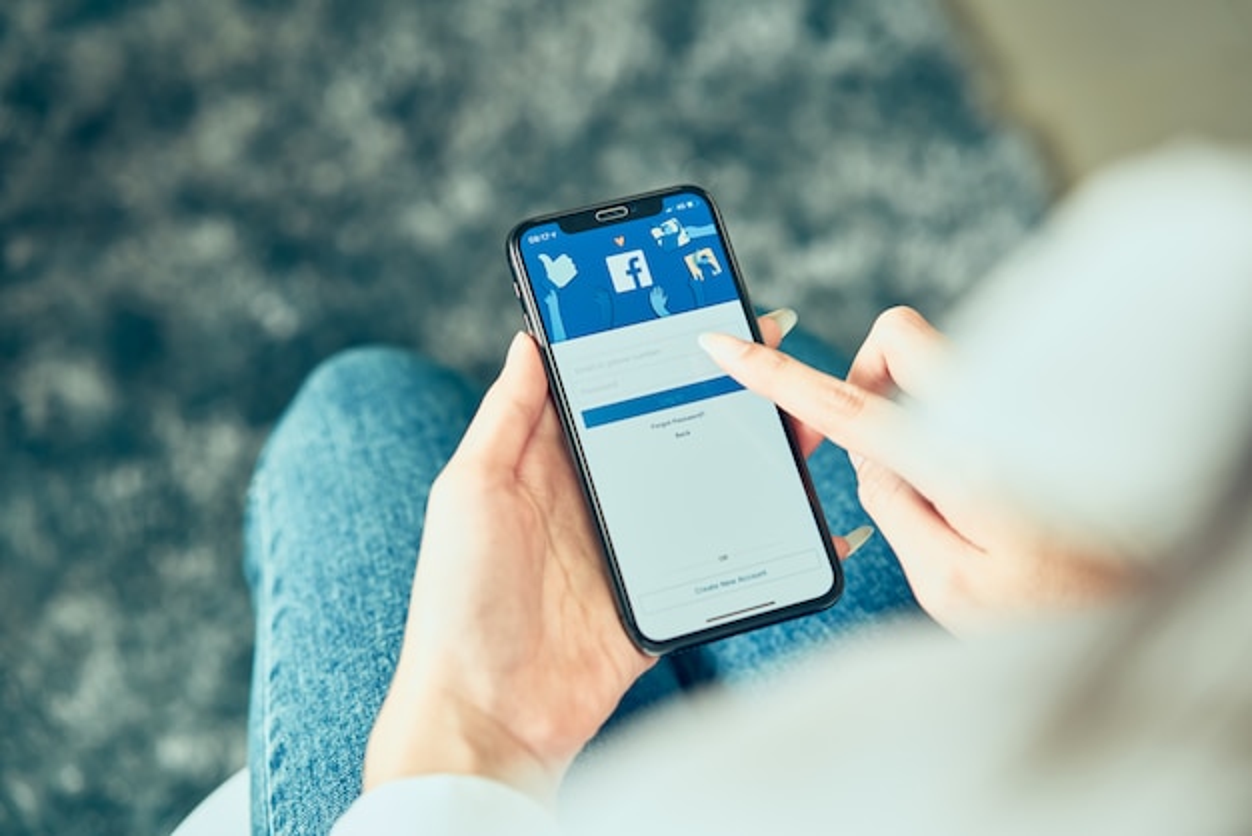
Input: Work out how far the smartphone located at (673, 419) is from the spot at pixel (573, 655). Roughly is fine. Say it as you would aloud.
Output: eighty-three millimetres
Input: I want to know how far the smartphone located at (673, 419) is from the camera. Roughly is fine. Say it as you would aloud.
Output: five hundred eleven millimetres
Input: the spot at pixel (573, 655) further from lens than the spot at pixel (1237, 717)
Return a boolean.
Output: true
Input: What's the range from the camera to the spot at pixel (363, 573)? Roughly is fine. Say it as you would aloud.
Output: five hundred thirty millimetres
